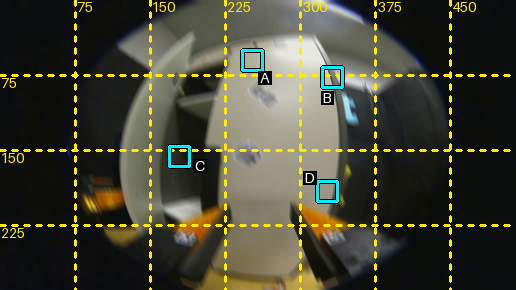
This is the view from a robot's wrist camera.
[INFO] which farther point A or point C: point C
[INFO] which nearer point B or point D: point D
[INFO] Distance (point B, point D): 23.9 centimeters
